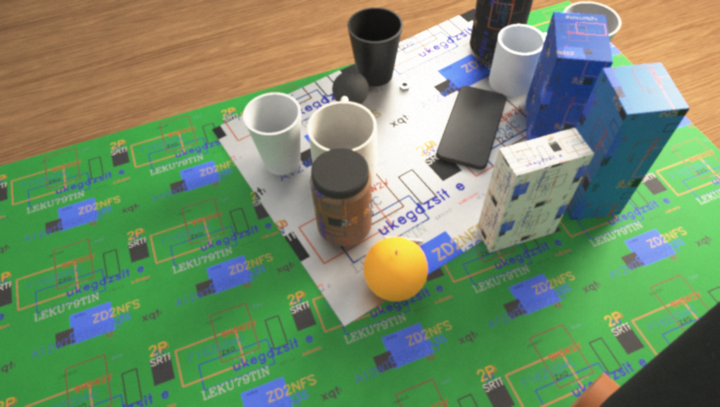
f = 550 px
Input: What's the z-distance of the phone near (471, 127) from the camera, in cm? A rough figure will do. Tell me briefly.
Output: 84cm, roughly.
Input: How much distance separates the camera from the box near (566, 72), in cm? A rough figure will do. Tell me briefly.
Output: Looks like 70cm.
Input: Need depth of point (369, 226) from the camera. In cm, please. A rough figure will do. Tell me briefly.
Output: 73cm from the camera.
Input: How far does point (551, 120) lie from the point of view of this shot, in cm? A rough figure will do. Answer in a sentence.
Output: The camera is 78cm from point (551, 120).
